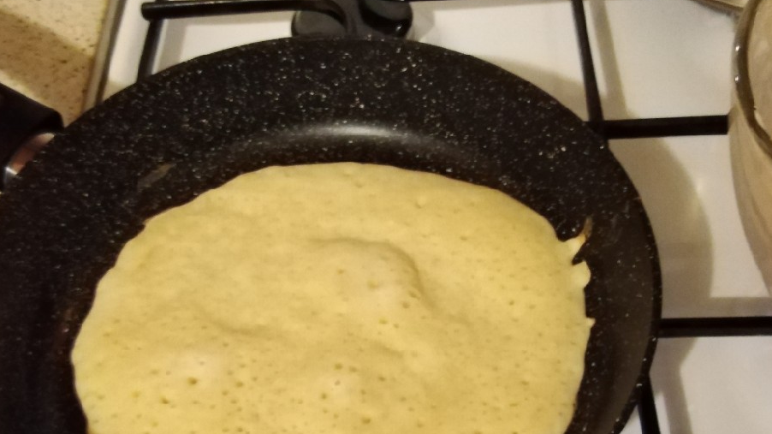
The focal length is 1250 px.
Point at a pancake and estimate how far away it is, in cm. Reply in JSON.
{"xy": [331, 362], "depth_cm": 47.8}
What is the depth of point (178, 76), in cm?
53.6
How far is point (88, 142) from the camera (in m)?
0.53
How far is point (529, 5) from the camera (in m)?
0.58
